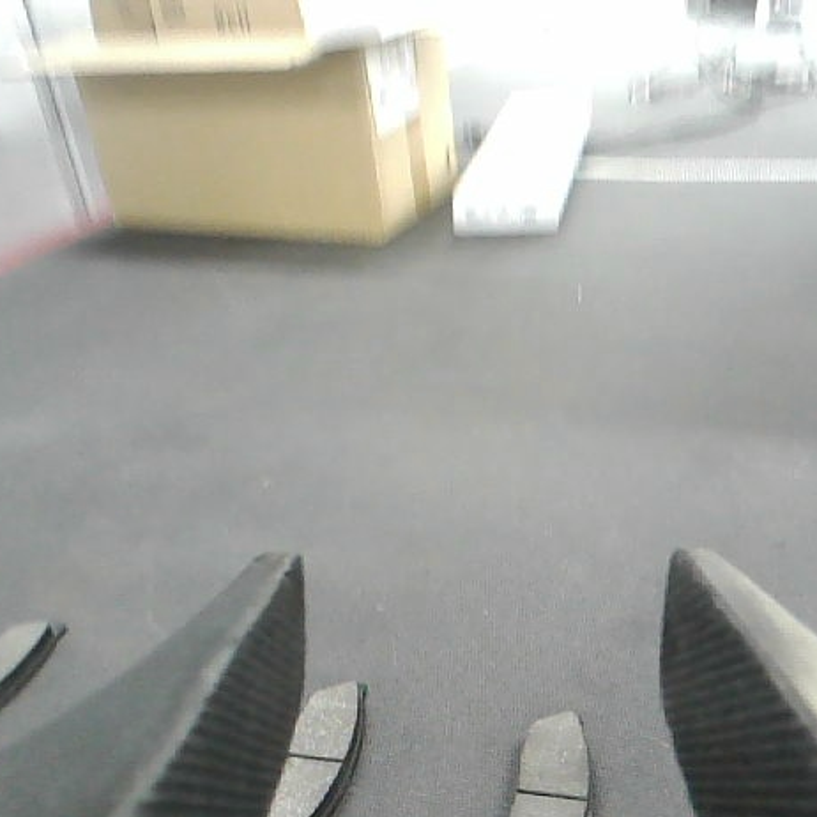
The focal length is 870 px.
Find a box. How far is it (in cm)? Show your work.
Pixel: (229, 137)
Edges: (96, 146), (453, 137)
Apparent size = √((453 − 96)² + (146 − 137)²) = 357 px
Real size ≈ 50.3 cm
Distance from the camera = focal length × real size / apparent size = 870 × 50.3 / 357 = 122.6 cm
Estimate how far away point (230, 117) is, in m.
1.14
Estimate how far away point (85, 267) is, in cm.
116.9
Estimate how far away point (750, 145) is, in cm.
142.7
